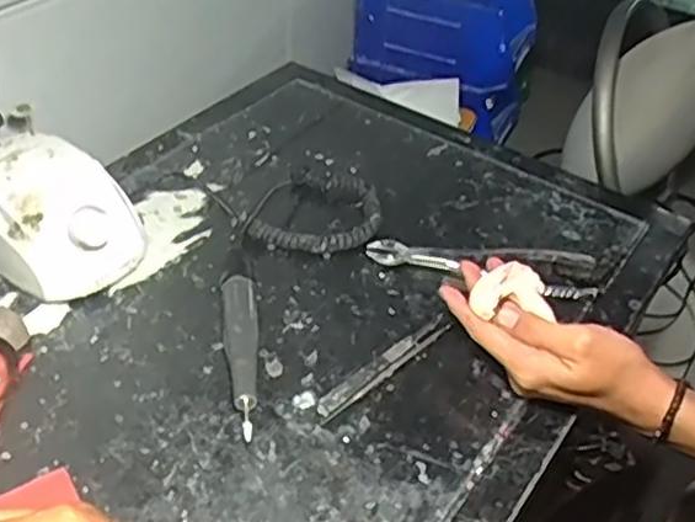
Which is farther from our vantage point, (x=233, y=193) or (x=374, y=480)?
(x=233, y=193)

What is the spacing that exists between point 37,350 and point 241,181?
25.2cm

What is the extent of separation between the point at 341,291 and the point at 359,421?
0.128m

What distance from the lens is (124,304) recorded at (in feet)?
1.981

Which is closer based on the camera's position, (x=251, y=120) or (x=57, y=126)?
(x=57, y=126)

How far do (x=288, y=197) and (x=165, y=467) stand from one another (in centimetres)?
29.6

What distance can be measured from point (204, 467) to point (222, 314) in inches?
5.06

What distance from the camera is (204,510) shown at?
1.568 ft

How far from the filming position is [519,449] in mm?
528

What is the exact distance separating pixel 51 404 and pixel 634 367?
0.393 metres

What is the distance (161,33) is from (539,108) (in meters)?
0.516

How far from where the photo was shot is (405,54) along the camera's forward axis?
3.208ft

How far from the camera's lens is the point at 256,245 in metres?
0.658

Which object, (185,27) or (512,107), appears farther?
(512,107)

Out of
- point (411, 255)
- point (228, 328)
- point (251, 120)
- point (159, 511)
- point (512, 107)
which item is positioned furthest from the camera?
point (512, 107)

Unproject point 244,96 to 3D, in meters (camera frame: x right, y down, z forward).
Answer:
(-0.114, -0.182, 0.847)

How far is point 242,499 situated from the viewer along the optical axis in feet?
1.590

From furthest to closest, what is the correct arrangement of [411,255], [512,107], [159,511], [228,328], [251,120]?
[512,107] → [251,120] → [411,255] → [228,328] → [159,511]

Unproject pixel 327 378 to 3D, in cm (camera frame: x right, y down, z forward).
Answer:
(-1.4, 8.6, 56.0)

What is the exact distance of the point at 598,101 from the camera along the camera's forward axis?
2.703 ft

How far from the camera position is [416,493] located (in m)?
0.496

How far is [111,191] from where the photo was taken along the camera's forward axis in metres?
0.612

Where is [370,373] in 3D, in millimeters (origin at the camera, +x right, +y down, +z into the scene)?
(17, 83, 562)
